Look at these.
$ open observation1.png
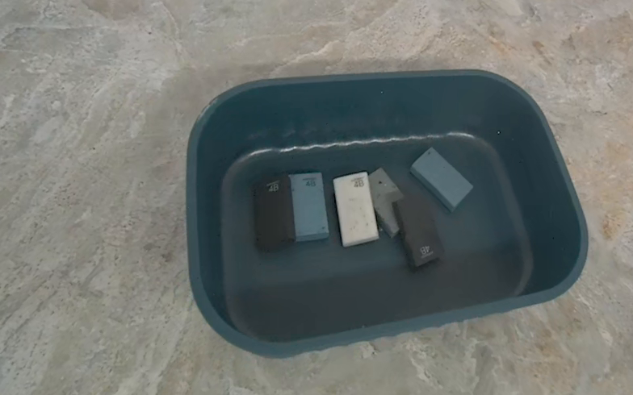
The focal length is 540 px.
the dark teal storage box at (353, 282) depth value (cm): 37.9
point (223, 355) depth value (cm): 36.1
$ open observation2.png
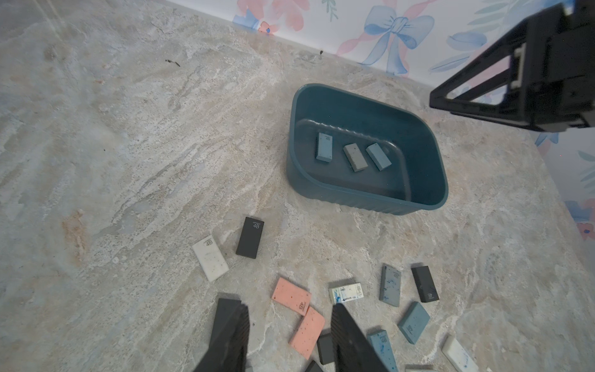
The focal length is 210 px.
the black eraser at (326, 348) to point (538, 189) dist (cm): 60.7
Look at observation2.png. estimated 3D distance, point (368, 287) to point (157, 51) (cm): 46.4
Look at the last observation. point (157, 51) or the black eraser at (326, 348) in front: black eraser at (326, 348)
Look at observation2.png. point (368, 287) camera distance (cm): 29.2
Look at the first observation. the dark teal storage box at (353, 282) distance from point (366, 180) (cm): 6.6
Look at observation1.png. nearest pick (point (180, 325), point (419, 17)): point (180, 325)
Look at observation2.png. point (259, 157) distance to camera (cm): 31.9
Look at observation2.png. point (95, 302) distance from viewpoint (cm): 20.2
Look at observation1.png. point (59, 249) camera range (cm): 38.1
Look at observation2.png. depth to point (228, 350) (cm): 6.6
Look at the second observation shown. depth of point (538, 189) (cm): 50.5
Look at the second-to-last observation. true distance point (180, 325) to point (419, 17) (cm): 31.2
